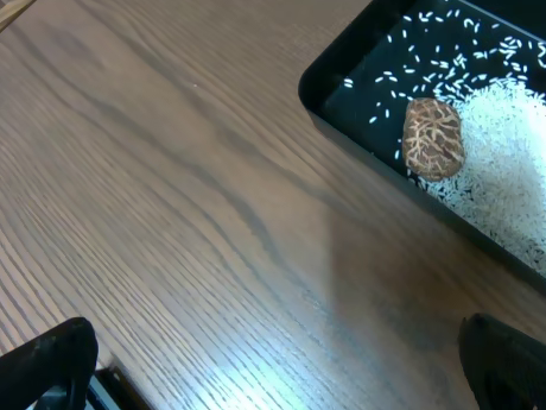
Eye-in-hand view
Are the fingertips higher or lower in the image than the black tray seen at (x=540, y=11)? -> lower
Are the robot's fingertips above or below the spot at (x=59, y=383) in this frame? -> above
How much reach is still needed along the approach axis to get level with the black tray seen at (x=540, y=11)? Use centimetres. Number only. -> 24.9
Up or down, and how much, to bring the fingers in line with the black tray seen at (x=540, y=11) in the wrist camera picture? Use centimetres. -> up 7.4
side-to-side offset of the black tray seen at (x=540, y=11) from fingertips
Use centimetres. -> right 19.7
